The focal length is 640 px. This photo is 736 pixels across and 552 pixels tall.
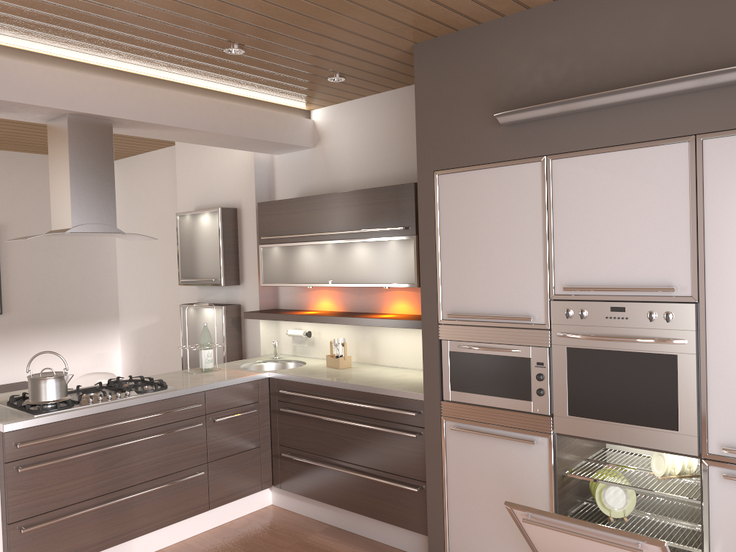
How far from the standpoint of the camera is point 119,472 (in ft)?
11.1

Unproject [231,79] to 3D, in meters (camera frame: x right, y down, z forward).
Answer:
(-0.80, -1.16, 3.75)

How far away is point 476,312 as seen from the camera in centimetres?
306

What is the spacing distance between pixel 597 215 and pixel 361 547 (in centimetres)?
224

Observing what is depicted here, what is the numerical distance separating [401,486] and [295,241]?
5.75ft

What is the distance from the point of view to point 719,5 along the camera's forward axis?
7.63 feet

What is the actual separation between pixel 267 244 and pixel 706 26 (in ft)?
9.75

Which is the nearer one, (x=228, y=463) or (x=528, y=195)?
(x=528, y=195)

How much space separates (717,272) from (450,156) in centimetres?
130

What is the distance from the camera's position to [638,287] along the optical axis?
254 centimetres

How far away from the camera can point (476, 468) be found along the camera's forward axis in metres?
3.10

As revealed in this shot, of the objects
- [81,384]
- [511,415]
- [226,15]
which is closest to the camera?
[226,15]

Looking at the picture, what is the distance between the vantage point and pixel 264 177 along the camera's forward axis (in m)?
4.87

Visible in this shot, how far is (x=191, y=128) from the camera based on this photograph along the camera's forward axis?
12.5ft

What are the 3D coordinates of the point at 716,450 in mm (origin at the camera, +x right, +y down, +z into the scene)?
(1313, 656, 2399)

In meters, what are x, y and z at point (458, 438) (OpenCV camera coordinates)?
(0.45, 0.81, 3.16)

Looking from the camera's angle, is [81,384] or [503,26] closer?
[503,26]

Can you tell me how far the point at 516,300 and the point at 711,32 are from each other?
4.26ft

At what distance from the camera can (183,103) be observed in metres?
3.77

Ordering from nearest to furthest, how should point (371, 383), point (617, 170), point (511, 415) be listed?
point (617, 170), point (511, 415), point (371, 383)

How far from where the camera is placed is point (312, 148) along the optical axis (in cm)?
459

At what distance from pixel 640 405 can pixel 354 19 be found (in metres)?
2.06

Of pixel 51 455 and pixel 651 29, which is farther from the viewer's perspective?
pixel 51 455
